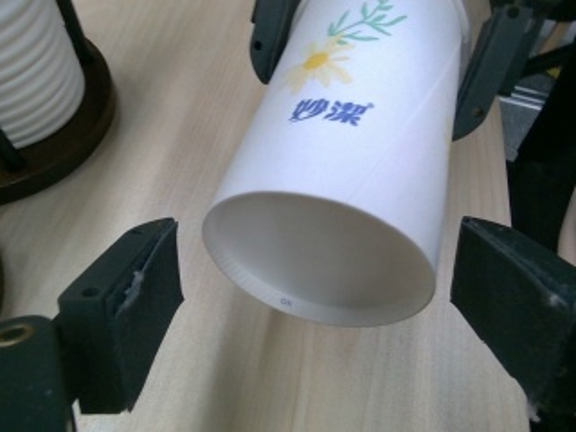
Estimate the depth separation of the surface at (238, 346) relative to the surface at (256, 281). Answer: 0.041 m
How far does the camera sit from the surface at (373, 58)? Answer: 0.087 m
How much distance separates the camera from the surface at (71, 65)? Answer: 0.161 m
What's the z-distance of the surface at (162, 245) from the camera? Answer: 0.082 m
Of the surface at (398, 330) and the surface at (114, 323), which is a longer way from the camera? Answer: the surface at (398, 330)
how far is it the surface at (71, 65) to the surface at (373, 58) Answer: 0.136 m
